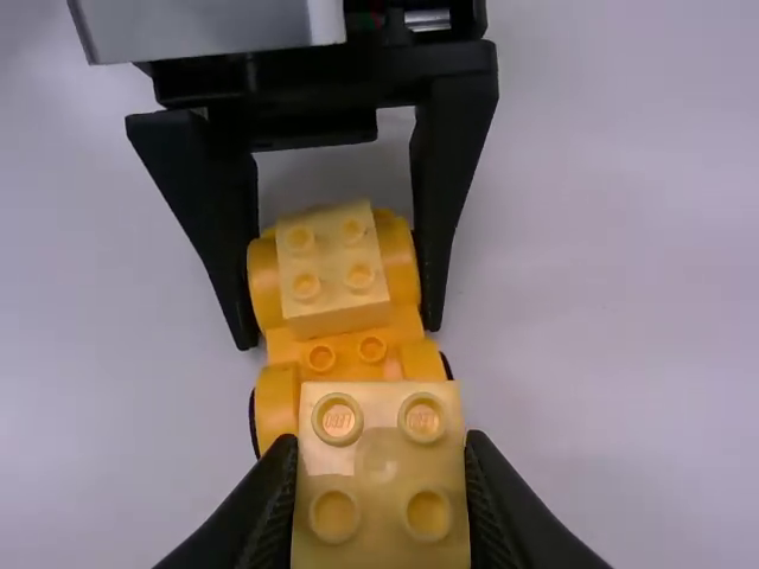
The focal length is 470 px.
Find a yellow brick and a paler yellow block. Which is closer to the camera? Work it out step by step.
Yellow brick: pixel (333, 283), depth ≈ 14.0 cm
Paler yellow block: pixel (381, 494), depth ≈ 8.4 cm
Compare the depths: 8.4 < 14.0
Closer: paler yellow block
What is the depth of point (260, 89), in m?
0.123
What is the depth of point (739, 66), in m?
0.226
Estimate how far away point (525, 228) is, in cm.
18.9
